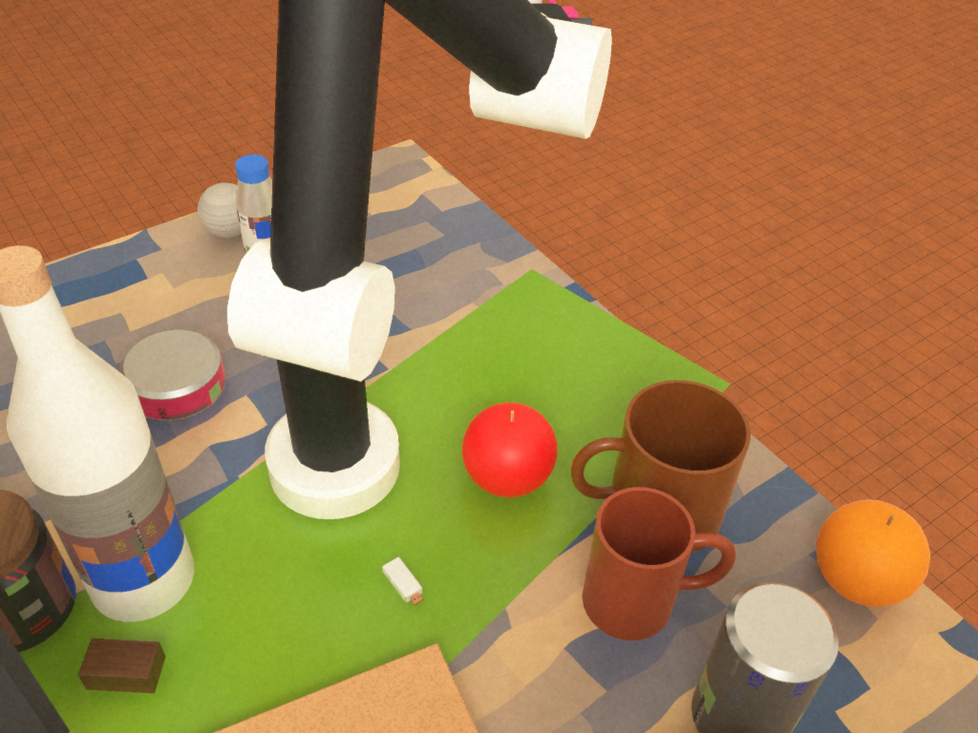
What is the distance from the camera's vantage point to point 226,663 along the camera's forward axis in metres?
0.67

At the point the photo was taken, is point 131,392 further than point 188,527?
No

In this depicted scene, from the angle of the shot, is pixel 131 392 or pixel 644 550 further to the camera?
pixel 644 550

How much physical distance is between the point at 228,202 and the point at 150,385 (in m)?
0.24

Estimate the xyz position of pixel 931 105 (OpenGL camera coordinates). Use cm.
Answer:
(133.1, 78.6, -286.2)

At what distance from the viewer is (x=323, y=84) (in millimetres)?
566

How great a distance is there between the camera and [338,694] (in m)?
0.63

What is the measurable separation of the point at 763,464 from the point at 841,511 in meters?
0.11

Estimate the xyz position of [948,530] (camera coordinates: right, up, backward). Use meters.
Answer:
(0.852, -0.304, -1.763)

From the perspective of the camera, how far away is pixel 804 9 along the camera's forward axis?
129.99 inches

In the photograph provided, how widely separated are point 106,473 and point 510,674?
0.30 metres

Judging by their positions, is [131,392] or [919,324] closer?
[131,392]

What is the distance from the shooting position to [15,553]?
612 millimetres

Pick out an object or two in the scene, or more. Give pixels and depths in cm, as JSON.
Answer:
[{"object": "can", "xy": [175, 373], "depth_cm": 81.4}, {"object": "mug", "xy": [645, 539], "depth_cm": 70.6}]

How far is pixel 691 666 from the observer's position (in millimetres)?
676

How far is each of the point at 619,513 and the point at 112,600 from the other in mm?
363

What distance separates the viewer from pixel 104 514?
0.60 meters

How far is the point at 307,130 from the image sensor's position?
578mm
